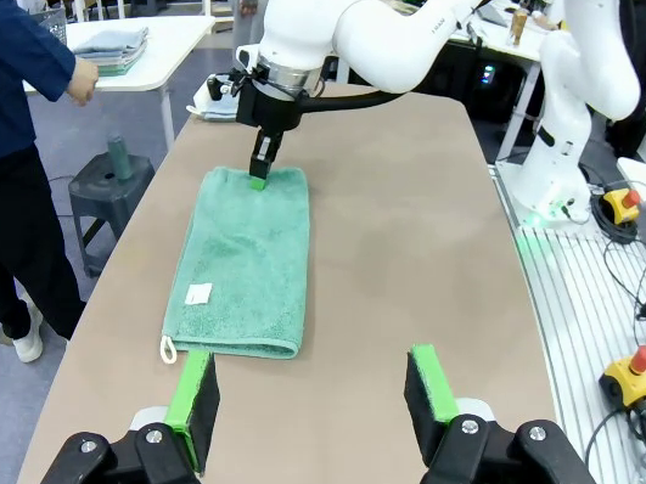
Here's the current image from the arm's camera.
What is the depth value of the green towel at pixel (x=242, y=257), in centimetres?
59.3 cm.
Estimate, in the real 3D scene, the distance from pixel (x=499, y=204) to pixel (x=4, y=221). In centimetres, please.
100.1 cm.
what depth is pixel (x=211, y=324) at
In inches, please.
20.2 in.
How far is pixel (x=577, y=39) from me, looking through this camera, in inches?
25.5 in.
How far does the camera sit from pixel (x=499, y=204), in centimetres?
73.0 cm.
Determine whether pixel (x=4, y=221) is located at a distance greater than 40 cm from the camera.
Yes.
